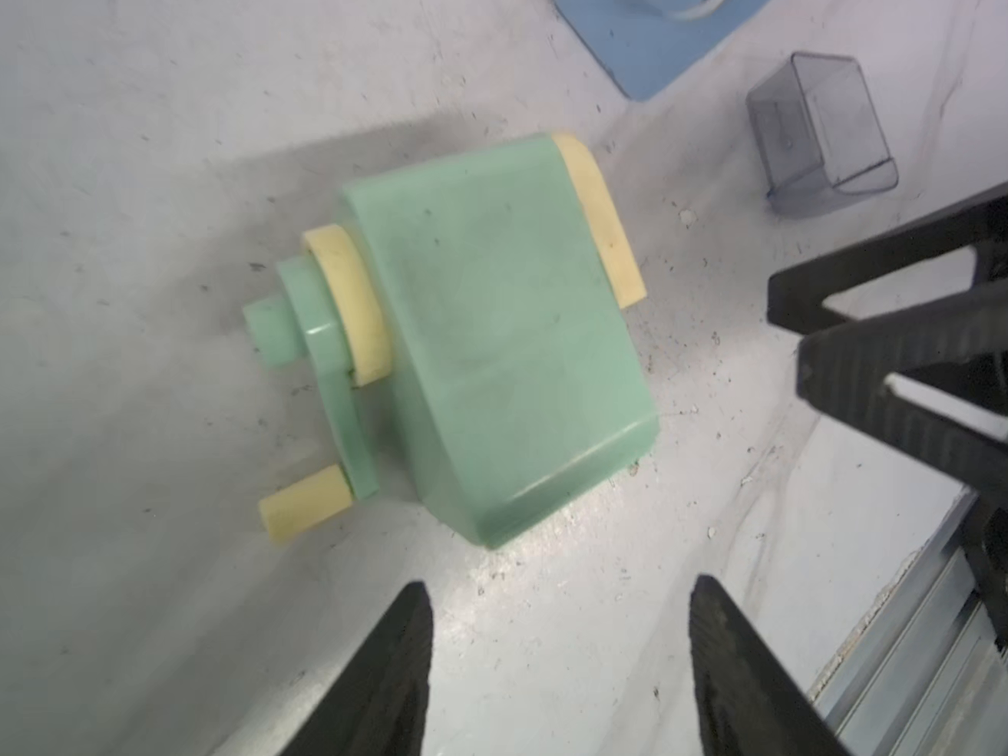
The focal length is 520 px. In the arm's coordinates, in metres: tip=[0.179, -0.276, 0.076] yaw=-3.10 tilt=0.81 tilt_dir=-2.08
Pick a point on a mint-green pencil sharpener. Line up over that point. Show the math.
Mint-green pencil sharpener: pixel (494, 338)
Going straight down, the gripper lands at: (439, 536)
Gap right in the picture ≈ -0.008 m (measured in the arm's xy plane; from this camera angle, the point appears right of the landing spot)
Gap up in the picture ≈ 0.045 m
Picture right, in the arm's axes = (cos(yaw), sin(yaw)) = (cos(-3.10), sin(-3.10)) = (-0.999, -0.042)
Picture up, in the arm's axes = (-sin(yaw), cos(yaw)) = (0.042, -0.999)
Move = gap right × picture right + gap up × picture up = -0.008 × (-0.999, -0.042) + 0.045 × (0.042, -0.999) = (0.010, -0.045) m
New position = tip + move = (0.179, -0.276) + (0.010, -0.045) = (0.189, -0.321) m
Length of the move = √(0.010² + (-0.045)²) = 0.046 m
Lined up before moving (within 0.02 m)? 0.046 ≥ 0.02, so no
